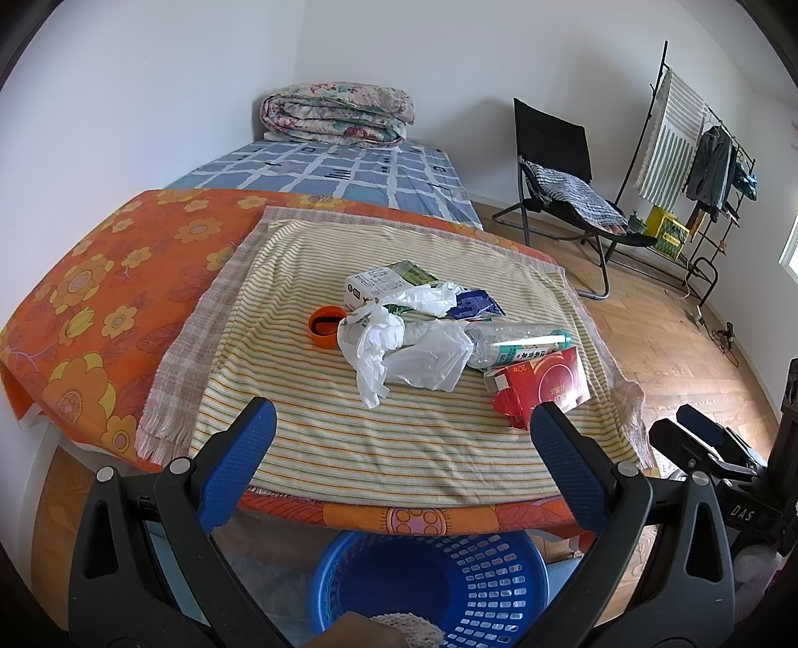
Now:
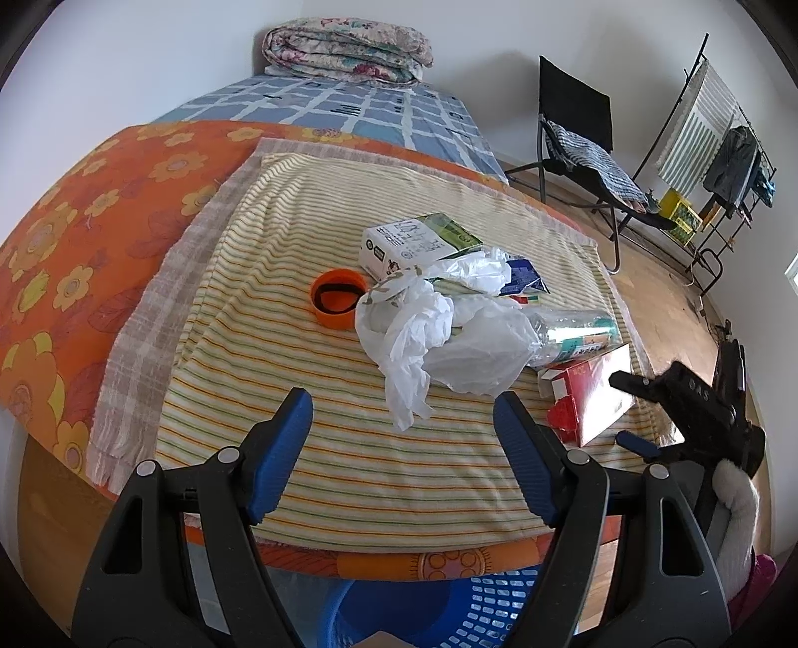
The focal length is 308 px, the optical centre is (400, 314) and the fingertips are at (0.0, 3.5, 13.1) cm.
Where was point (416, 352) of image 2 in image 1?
[375, 351]
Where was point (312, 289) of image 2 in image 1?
[309, 321]
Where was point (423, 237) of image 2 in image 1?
[390, 279]
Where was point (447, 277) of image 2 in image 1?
[398, 304]
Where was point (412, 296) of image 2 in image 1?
[373, 317]
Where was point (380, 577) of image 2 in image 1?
[357, 526]
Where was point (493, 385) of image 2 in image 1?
[441, 379]
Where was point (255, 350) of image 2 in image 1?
[269, 362]
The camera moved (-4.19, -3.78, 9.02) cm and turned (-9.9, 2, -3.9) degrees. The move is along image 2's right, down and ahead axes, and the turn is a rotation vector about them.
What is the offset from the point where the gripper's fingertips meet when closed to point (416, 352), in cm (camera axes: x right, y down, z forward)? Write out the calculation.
Same point in image 1: (375, 351)
Lens distortion: small
Corrected for the turn = (375, 351) rotated by (9.9, -2, 3.9) degrees = (364, 296)
Parallax in y = 296 - 352 = -56 px
Pixels from centre = 296 - 314 = -18 px
Depth = (focal length * move down - pixels from centre * move ahead) / parallax = (308 * (-3.78) - (-18) * 9.02) / (-56) = (-1164.24 - (-162.36)) / (-56) = -1001.88 / (-56) = 17.9 cm
Right of the camera = (x - centre x) * depth / focal length = (416 - 400) * 17.9 / 308 = 0.9 cm
Down from the camera = (y - centre y) * depth / focal length = (352 - 314) * 17.9 / 308 = 2.2 cm
Offset = (right, down, depth) - fingertips = (0.9, 2.2, 17.9) - (0.0, 3.5, 13.1) = (0.9, -1.3, 4.8) cm
Between the fingers? no
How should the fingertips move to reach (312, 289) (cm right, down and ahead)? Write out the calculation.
Same point in image 1: (309, 321)
Lens distortion: small
Corrected for the turn = (309, 321) rotated by (9.9, -2, 3.9) degrees = (297, 260)
Parallax in y = 260 - 289 = -29 px
Pixels from centre = 260 - 314 = -54 px
Depth = (focal length * move down - pixels from centre * move ahead) / parallax = (308 * (-3.78) - (-54) * 9.02) / (-29) = (-1164.24 - (-487.08)) / (-29) = -677.16 / (-29) = 23.4 cm
Right of the camera ~ -6.9 cm
Down from the camera ~ -1.9 cm
Offset = (right, down, depth) - fingertips = (-6.9, -1.9, 23.4) - (0.0, 3.5, 13.1) = (-6.9, -5.4, 10.3) cm
Between the fingers? no
